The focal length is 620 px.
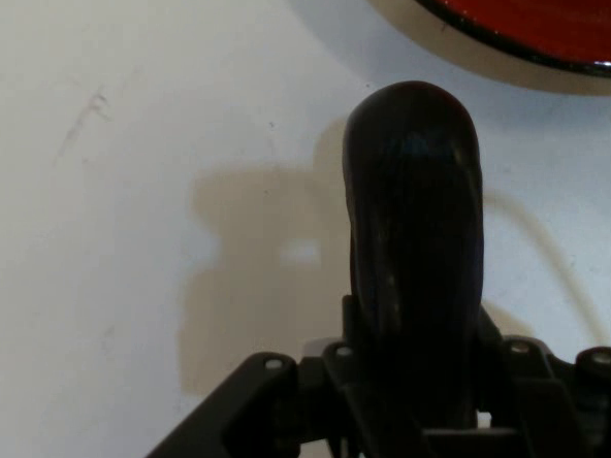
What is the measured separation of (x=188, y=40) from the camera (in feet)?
0.903

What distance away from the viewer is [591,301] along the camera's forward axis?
24.3 cm

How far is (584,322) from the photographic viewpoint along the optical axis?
243 millimetres

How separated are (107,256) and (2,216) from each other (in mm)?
54

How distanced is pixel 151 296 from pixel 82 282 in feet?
0.107

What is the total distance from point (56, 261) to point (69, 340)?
0.117ft

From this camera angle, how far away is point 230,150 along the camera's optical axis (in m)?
0.269

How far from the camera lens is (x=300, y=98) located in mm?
266

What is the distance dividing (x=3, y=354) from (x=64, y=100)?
11.7 cm

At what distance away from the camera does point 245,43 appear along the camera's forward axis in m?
0.271

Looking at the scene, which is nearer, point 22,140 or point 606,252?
point 606,252

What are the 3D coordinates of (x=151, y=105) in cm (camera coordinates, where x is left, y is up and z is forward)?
(6.8, 5.5, 27.6)

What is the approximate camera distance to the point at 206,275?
0.267 m

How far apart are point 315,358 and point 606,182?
0.157m

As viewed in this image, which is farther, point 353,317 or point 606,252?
point 606,252

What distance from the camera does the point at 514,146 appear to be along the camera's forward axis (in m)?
0.251

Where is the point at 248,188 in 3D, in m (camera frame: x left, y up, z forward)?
(0.025, 0.018, 0.267)

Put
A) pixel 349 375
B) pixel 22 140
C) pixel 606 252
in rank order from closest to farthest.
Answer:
pixel 349 375, pixel 606 252, pixel 22 140

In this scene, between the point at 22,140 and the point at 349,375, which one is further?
the point at 22,140

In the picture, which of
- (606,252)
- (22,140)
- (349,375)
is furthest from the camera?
(22,140)

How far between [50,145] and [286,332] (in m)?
0.136

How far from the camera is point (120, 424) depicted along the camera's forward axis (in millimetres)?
270

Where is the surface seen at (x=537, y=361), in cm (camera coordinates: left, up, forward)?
(-4.9, -2.8, 13.4)
